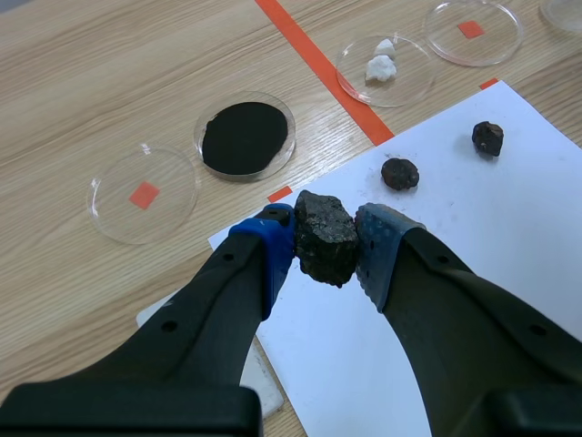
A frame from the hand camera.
I need the length of the dark mineral. Reply in plain English.
Somewhere around 1.4 inches.
I'm curious how wide the dark mineral is. Reply in plain English.
Roughly 1.0 inches.
Let's figure out how wide the empty petri dish is. Reply in plain English.
That'd be about 3.7 inches.
What's the depth to the white paper? Reply in plain English.
Depth: 10.5 inches.
